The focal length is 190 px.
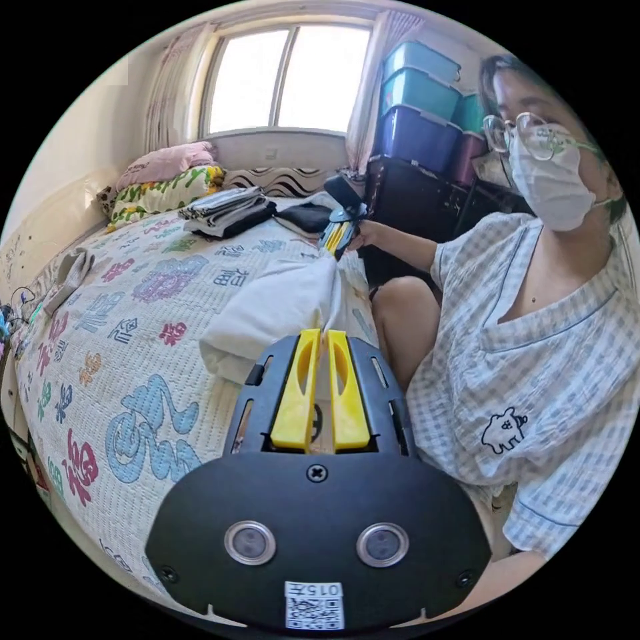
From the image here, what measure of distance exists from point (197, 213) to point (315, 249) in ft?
1.228

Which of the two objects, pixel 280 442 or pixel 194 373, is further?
pixel 194 373

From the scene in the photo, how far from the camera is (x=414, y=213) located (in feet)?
2.831

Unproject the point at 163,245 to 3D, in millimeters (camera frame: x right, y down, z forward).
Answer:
(-516, -263, 434)

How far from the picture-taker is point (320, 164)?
111.5cm

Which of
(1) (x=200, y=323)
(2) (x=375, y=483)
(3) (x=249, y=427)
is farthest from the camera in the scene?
(1) (x=200, y=323)

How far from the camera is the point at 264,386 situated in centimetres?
8.0

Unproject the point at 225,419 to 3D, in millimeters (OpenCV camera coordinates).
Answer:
(-111, 105, 181)

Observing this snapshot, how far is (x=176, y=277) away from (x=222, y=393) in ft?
1.003

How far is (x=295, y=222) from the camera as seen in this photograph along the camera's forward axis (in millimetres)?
571

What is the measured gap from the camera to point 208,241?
46.1 centimetres

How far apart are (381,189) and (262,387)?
3.615 feet

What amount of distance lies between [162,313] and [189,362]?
13.3 cm

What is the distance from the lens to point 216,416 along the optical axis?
0.180 metres

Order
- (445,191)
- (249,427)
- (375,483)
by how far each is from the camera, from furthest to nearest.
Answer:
(445,191), (249,427), (375,483)

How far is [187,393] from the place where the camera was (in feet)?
0.624

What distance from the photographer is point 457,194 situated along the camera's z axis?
71.6 cm

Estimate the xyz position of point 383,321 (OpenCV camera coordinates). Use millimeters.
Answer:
(128, -12, 385)

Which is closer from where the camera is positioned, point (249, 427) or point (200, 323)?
point (249, 427)

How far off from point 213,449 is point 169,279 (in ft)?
1.205

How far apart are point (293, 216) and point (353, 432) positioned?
679 mm

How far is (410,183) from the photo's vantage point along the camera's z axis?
75.4 centimetres

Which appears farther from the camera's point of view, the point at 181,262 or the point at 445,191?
the point at 445,191
